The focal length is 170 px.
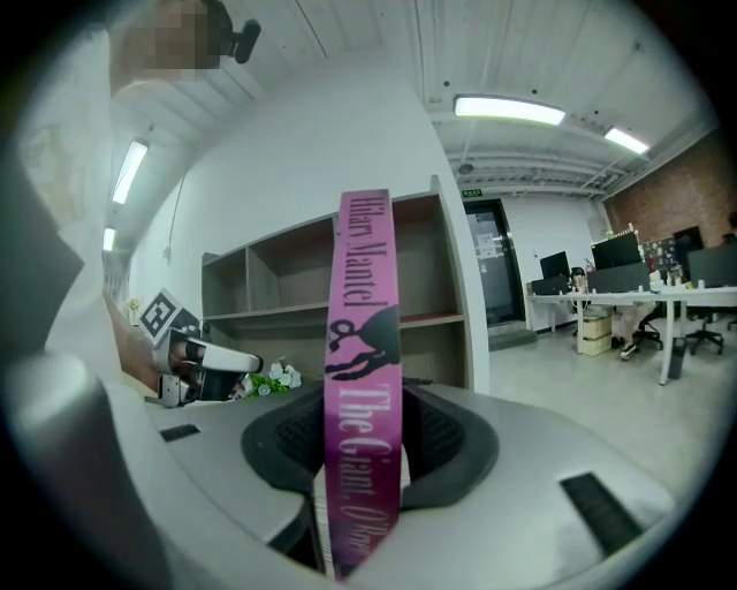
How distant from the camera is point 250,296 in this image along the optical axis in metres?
0.460

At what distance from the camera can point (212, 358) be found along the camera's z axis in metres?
0.167

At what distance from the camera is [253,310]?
0.465 m

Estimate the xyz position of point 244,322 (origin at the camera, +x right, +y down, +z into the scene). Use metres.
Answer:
(-0.494, 0.121, 0.597)

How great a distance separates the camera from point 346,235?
0.333ft

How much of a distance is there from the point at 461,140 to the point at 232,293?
8.663 ft

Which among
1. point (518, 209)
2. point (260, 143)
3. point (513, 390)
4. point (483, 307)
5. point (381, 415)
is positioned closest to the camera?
point (381, 415)

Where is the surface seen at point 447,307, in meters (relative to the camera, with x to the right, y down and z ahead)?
(0.213, 0.042, 0.448)

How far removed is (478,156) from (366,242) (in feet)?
9.213

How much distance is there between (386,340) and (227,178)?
1269 millimetres

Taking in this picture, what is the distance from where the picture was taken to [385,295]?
93mm

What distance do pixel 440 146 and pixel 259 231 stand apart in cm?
76.1

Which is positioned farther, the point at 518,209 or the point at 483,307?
the point at 518,209

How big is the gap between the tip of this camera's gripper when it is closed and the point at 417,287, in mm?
395

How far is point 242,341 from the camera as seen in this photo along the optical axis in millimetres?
629

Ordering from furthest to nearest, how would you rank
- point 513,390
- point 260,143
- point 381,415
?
1. point 513,390
2. point 260,143
3. point 381,415

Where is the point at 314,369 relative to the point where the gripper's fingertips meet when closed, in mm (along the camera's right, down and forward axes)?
(-176, 210, 436)

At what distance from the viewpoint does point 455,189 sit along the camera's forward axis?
454mm

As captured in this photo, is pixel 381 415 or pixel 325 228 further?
pixel 325 228

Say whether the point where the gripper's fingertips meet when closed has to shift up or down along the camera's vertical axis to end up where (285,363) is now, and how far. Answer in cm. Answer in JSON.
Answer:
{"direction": "down", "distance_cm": 21.1}

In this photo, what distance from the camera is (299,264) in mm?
565

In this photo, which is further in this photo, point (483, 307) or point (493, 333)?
point (493, 333)

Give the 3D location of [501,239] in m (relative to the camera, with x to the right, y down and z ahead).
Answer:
(2.381, -0.946, 2.605)

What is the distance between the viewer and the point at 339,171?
1.808ft

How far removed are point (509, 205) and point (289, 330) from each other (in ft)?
12.898

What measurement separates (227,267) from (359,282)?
74.9 centimetres

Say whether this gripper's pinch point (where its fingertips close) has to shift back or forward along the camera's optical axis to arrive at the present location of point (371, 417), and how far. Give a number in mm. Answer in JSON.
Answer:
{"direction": "back", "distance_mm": 33}
